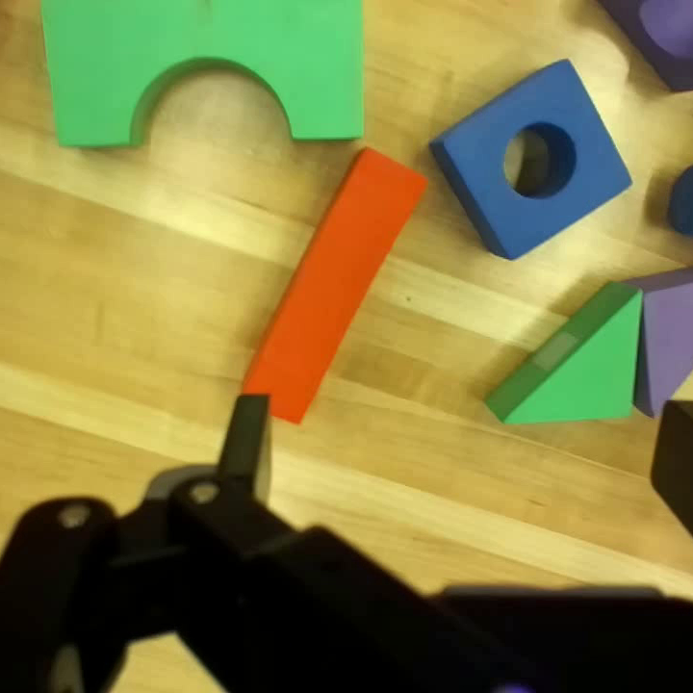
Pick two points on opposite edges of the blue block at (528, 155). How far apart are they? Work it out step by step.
Physical span ≈ 7.5 cm
Endpoints: (495, 99), (570, 224)
Span in pixels = √((570 − 495)² + (224 − 99)²) = 146 px
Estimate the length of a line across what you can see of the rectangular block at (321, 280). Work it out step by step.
Physical span ≈ 3.8 cm
Endpoints: (297, 268), (361, 302)
Span in pixels = √((361 − 297)² + (302 − 268)²) = 72 px
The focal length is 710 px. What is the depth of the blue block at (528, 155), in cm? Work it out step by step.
Depth = focal length × physical span / span in pixels = 710 × 7.5 / 146 = 36.5 cm
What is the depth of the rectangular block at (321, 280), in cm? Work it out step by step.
Depth = focal length × physical span / span in pixels = 710 × 3.8 / 72 = 37.5 cm
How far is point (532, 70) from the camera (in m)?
0.39
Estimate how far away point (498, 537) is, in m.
0.45
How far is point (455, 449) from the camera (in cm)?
43.3
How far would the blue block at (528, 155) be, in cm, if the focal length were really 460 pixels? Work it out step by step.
Depth = focal length × physical span / span in pixels = 460 × 7.5 / 146 = 23.6 cm
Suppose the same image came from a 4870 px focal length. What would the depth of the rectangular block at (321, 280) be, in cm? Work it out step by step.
Depth = focal length × physical span / span in pixels = 4870 × 3.8 / 72 = 257.0 cm
